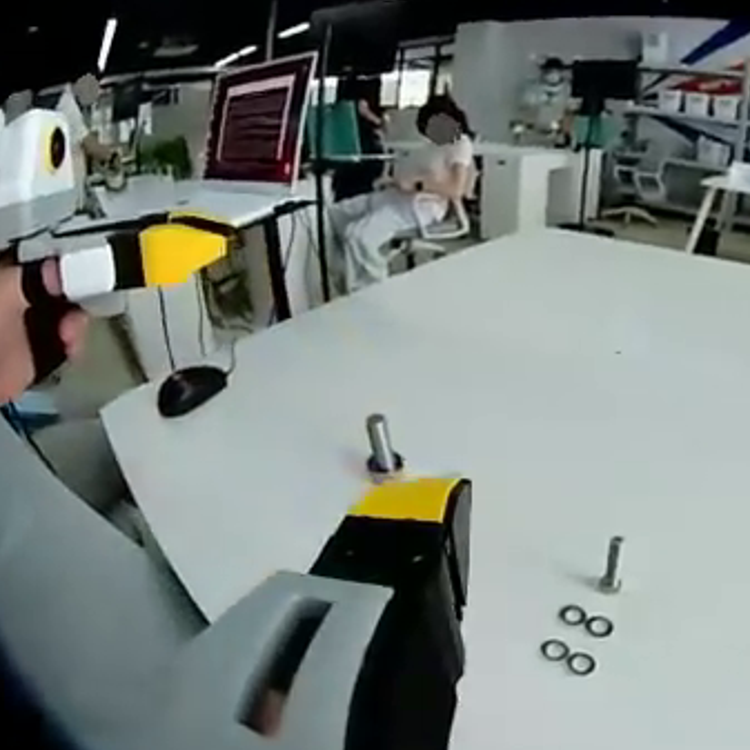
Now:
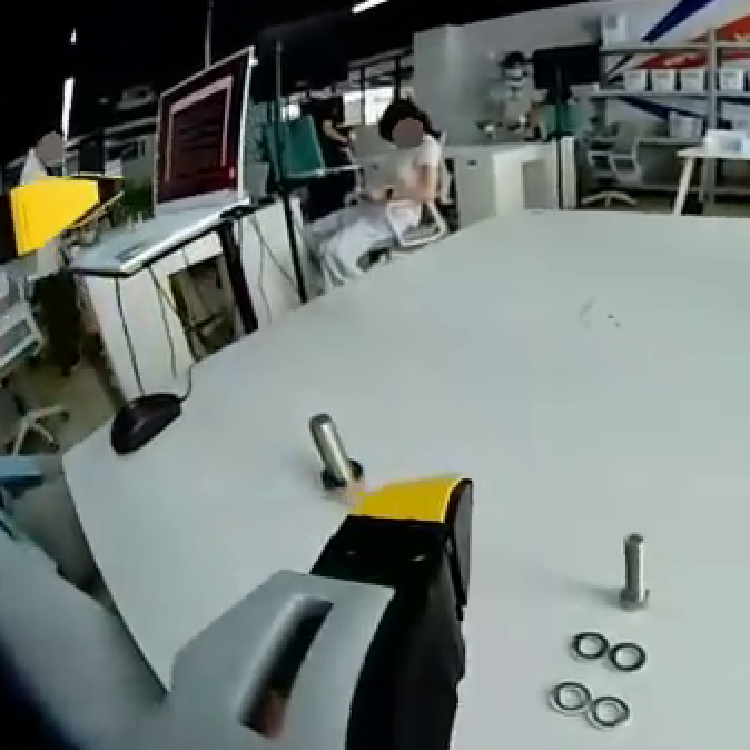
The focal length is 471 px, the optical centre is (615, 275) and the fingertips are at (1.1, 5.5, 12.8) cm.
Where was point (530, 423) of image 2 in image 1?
[541, 435]
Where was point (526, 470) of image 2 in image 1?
[530, 469]
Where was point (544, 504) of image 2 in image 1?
[547, 502]
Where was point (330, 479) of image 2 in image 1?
[375, 466]
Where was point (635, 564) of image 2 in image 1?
[615, 559]
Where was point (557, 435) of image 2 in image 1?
[563, 447]
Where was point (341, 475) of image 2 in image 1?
[386, 464]
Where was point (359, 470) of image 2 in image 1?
[399, 461]
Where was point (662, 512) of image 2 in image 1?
[647, 519]
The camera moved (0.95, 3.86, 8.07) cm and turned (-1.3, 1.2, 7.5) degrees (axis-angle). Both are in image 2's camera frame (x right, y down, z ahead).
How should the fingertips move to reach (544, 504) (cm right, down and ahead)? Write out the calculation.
Match in image 1: (547, 502)
Lens distortion: too large to triangulate
Depth by eye ~ 27.9 cm
Right of the camera ~ -4.7 cm
Down from the camera ~ 14.9 cm
Offset = (right, down, depth) - fingertips = (-4.7, 14.9, 27.9) - (1.1, 5.5, 12.8) = (-5.8, 9.4, 15.1) cm
Would the fingertips close on that exact spot? no
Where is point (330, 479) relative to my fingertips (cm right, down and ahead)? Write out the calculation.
Match in image 1: (375, 466)
Lens distortion: too large to triangulate
Depth by eye ~ 26.0 cm
Right of the camera ~ -19.8 cm
Down from the camera ~ 14.2 cm
Offset = (right, down, depth) - fingertips = (-19.8, 14.2, 26.0) - (1.1, 5.5, 12.8) = (-20.9, 8.7, 13.2) cm
Would the fingertips close on that exact spot? no
